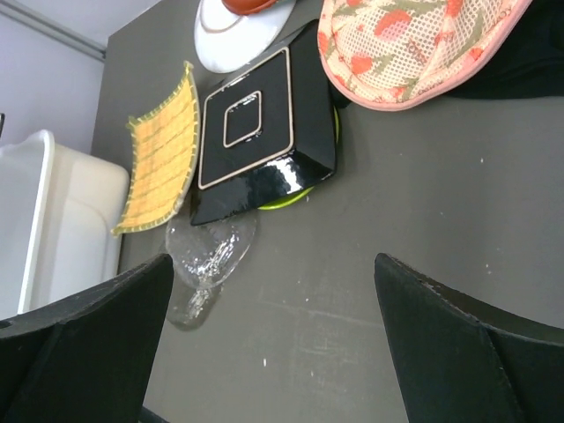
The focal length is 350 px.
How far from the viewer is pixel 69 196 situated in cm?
51.8

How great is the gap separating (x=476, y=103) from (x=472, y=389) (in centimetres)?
27.4

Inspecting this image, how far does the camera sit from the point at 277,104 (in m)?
0.372

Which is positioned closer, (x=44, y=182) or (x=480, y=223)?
(x=480, y=223)

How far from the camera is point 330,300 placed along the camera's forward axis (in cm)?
33.9

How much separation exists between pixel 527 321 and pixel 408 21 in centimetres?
25.5

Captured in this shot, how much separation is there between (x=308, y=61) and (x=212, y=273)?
0.268m

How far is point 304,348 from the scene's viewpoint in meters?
0.350

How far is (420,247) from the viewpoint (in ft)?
0.967

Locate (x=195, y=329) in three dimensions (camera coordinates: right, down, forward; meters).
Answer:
(-0.115, 0.152, 0.456)

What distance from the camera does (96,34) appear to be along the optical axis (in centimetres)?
78.2

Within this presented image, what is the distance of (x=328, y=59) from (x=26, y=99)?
720 millimetres

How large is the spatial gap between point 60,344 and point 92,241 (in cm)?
54.3

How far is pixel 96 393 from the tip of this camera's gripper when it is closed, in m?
0.080

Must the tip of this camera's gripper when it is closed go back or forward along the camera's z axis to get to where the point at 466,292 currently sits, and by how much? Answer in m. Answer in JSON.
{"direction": "forward", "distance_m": 0.119}

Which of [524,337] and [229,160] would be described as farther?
[229,160]

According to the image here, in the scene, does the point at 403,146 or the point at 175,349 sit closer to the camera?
the point at 403,146

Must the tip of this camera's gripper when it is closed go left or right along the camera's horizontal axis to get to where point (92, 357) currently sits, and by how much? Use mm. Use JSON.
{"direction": "left", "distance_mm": 43}

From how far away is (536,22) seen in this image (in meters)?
0.245

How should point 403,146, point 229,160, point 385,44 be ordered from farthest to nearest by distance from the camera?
point 229,160 → point 403,146 → point 385,44

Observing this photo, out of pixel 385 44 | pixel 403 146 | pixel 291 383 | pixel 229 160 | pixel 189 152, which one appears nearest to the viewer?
pixel 385 44

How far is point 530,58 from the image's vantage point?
24.4 cm

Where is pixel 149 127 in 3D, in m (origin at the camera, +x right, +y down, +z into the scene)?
(-0.226, -0.148, 0.586)

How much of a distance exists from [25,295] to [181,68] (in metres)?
0.411

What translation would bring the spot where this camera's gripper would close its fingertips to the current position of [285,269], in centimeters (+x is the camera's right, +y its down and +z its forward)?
(0.8, 4.0, 23.0)

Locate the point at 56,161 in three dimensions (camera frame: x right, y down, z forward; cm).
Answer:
(-33.1, -7.8, 50.3)

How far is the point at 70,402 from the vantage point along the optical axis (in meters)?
0.076
